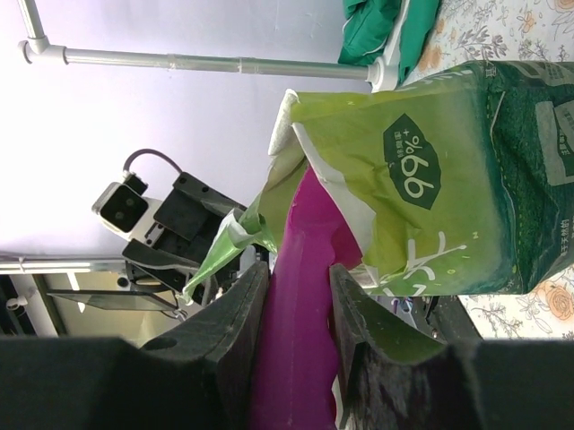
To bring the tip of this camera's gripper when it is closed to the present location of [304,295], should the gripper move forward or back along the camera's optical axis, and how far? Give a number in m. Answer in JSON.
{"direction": "back", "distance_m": 0.028}

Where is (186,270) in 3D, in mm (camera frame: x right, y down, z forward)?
(-95, 53, 373)

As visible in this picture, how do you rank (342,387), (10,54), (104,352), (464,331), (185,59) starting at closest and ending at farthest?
(104,352) < (342,387) < (464,331) < (185,59) < (10,54)

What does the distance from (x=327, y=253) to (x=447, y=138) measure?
0.087 meters

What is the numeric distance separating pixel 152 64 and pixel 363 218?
0.541 meters

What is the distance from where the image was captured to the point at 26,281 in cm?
279.5

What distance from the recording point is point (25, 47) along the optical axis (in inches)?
22.02

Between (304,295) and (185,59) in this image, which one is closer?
(304,295)

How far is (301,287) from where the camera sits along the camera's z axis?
125mm

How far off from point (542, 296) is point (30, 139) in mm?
894

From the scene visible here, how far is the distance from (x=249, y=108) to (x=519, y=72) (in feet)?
2.036

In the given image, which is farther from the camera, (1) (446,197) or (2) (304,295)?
(1) (446,197)

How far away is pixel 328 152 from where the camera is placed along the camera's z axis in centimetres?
17.0

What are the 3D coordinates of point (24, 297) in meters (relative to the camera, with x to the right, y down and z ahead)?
(-1.919, 0.608, 2.871)

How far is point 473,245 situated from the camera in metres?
0.181

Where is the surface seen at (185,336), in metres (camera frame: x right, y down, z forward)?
(-0.020, 0.024, 0.076)

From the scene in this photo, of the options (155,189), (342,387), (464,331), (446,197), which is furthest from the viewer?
(155,189)

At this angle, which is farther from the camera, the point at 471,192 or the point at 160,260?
the point at 160,260

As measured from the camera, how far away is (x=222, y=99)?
75.9 centimetres

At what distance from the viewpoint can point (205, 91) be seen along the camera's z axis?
748mm

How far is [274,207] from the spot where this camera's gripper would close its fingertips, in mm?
50

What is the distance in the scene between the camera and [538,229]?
188 millimetres

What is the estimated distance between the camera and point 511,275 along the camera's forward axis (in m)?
0.191

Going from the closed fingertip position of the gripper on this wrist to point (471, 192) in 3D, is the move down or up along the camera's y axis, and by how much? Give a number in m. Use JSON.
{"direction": "up", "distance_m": 0.031}

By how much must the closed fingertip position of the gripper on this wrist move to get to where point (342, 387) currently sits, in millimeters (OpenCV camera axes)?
(9, 21, -57)

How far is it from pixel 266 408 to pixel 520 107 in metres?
0.187

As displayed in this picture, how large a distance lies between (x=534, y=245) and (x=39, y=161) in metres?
0.900
